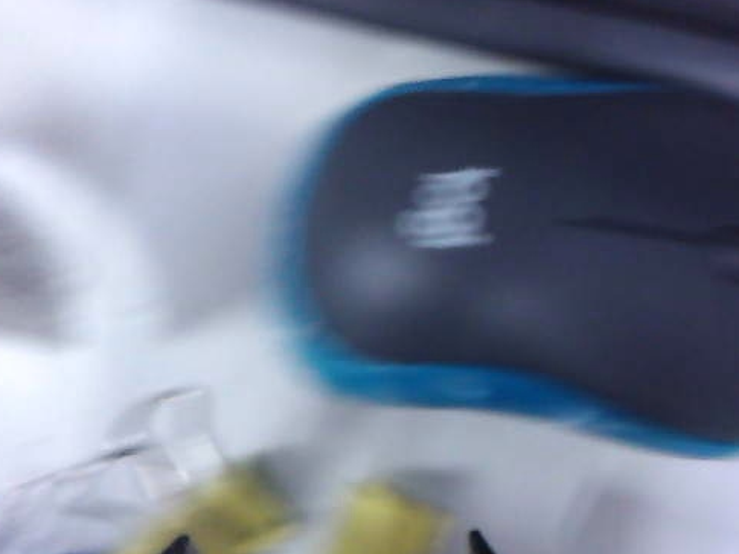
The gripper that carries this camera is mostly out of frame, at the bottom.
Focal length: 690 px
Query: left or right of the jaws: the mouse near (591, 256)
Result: right
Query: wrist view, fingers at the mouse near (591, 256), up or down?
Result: up
